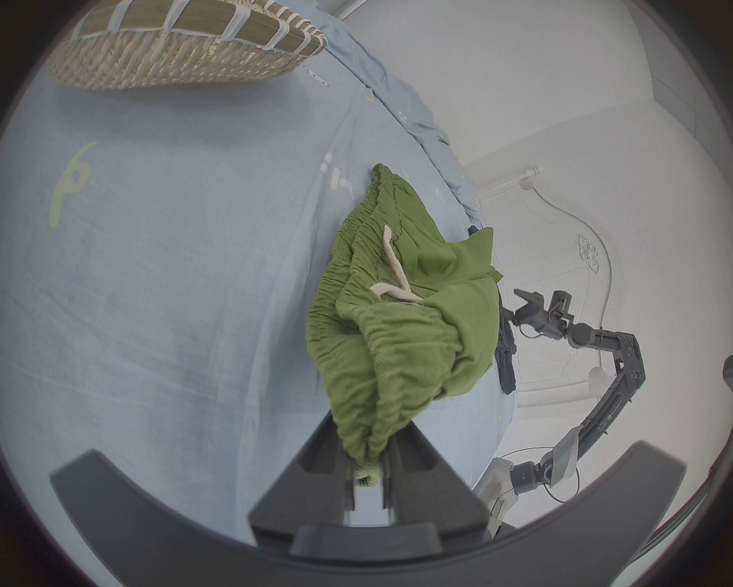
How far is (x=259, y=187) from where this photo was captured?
109 millimetres

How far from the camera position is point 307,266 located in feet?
0.406

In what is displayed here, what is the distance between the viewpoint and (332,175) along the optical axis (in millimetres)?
165

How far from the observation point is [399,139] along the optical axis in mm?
391

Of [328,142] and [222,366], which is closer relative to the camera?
[222,366]

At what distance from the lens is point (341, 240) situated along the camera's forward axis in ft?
0.436

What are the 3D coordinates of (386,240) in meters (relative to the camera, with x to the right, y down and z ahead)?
(0.015, -0.039, 0.140)

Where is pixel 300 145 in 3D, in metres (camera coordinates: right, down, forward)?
(-0.058, -0.131, 0.145)

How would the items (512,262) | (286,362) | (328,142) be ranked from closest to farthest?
1. (286,362)
2. (328,142)
3. (512,262)

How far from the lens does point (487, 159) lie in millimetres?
1366

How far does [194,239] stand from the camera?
0.077 metres

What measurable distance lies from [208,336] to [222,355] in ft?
0.035

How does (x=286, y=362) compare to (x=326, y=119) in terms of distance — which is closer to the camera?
(x=286, y=362)

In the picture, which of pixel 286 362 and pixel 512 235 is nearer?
pixel 286 362

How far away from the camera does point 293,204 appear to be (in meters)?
0.126

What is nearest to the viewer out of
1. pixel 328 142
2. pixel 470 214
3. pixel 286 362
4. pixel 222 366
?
pixel 222 366

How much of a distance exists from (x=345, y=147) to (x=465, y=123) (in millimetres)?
1744

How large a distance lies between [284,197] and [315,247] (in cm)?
4.1

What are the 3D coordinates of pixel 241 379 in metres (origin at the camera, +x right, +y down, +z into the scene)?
(-0.058, 0.040, 0.079)

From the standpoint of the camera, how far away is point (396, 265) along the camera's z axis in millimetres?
139

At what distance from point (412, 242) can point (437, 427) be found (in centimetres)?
20.0

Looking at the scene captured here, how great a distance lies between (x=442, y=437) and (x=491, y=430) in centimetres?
33.2

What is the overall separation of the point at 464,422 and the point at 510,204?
1370 millimetres
